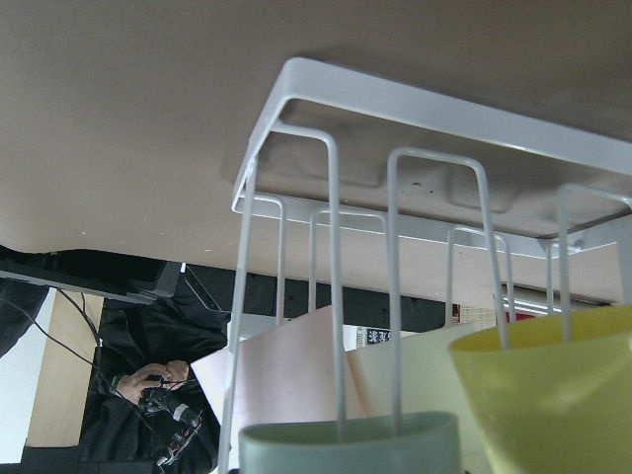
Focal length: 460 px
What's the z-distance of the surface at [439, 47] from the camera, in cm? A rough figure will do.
14 cm.
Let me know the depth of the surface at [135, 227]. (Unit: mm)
364 mm.
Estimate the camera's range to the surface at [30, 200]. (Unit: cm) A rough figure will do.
31 cm.
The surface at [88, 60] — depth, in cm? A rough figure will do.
16 cm.
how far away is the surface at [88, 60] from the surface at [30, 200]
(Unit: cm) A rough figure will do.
20 cm.
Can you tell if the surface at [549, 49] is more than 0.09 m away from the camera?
Yes.
